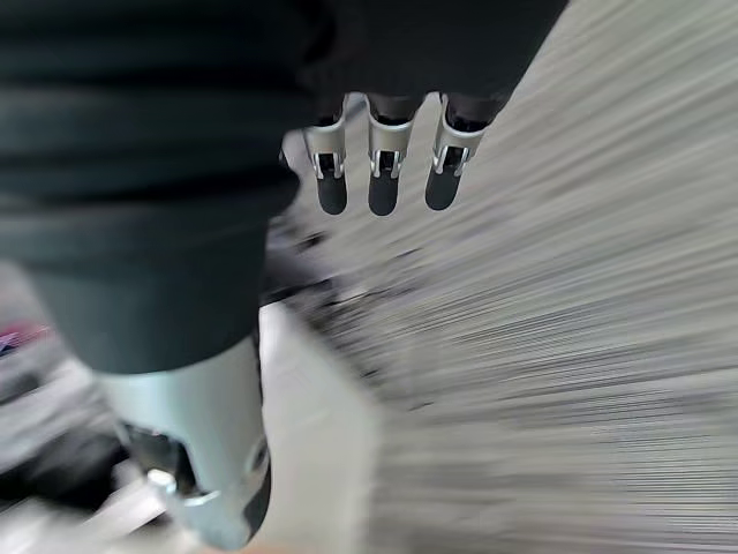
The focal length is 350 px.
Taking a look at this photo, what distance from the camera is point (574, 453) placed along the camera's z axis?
1.987 ft

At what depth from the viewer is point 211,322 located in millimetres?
71

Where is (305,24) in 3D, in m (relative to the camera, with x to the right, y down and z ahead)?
(-0.008, -0.041, 0.053)

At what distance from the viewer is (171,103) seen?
0.158 feet

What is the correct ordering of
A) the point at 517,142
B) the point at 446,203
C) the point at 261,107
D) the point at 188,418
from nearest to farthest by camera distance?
the point at 261,107
the point at 188,418
the point at 446,203
the point at 517,142

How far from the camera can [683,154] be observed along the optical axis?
53.4 cm

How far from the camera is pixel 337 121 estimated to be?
0.141 metres

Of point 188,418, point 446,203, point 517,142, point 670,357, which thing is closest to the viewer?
point 188,418

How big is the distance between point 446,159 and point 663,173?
61.4 centimetres

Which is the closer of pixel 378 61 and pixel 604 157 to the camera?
pixel 378 61

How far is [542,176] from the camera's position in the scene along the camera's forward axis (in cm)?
67.8

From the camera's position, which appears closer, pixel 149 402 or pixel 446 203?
pixel 149 402

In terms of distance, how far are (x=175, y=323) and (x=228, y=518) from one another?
0.072 m

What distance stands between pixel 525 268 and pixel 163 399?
0.725 meters

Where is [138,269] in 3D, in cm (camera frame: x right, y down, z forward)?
(-3.7, -0.4, 5.9)

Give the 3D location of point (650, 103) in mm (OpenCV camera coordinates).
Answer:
(483, -311, 570)

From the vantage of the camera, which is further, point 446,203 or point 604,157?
point 604,157

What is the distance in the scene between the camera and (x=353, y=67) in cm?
6.4

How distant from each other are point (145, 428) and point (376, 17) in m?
0.091

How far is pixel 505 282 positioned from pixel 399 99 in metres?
0.658

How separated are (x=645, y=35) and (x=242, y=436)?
85.2 centimetres

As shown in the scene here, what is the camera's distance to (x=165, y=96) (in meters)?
0.047

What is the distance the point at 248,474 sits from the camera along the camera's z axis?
0.330 ft
